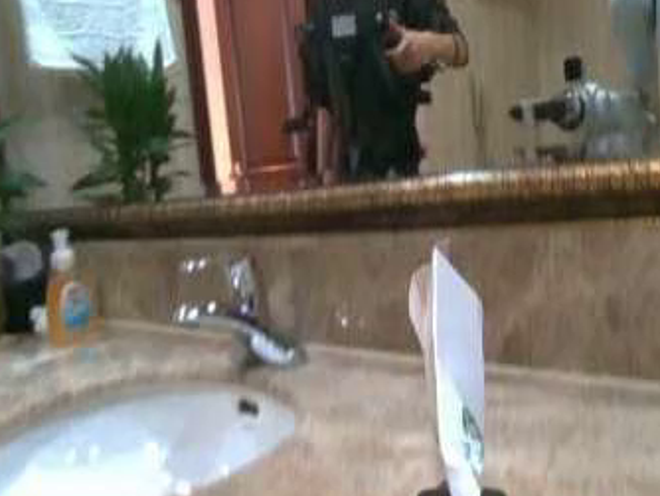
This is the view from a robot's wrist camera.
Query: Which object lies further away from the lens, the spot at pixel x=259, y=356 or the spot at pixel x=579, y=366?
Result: the spot at pixel x=259, y=356
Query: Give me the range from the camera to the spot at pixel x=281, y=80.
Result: approx. 271.6 cm
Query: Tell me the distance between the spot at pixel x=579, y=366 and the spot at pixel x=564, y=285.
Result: approx. 7.1 cm
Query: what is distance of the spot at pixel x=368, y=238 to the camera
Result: approx. 88.2 cm
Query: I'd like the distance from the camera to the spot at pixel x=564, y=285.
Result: approx. 68.4 cm
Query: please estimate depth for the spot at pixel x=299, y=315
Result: approx. 99.5 cm
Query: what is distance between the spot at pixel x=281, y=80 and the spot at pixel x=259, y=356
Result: approx. 187.5 cm
